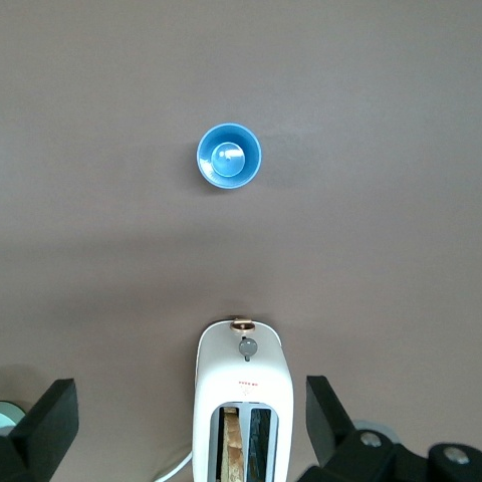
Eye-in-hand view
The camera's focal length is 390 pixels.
### Where is the toaster at column 243, row 397 left-right relative to the gripper fingers, and how far? Reply in plain English.
The side offset from the fingertips to the toaster at column 243, row 397 works out to 1.9 inches right.

### how far up or down should you move the gripper, in its own frame, to line up on the toaster at column 243, row 397? Reply in plain English.
In the gripper's frame, the toaster at column 243, row 397 sits relative to its pointing line, up or down, at 7.1 inches down.

### find the forward offset of the toaster at column 243, row 397 from the fingertips along the gripper's axis
Reply in plain English.
The toaster at column 243, row 397 lies ahead of the gripper tips, along the gripper axis, by 12.8 inches.

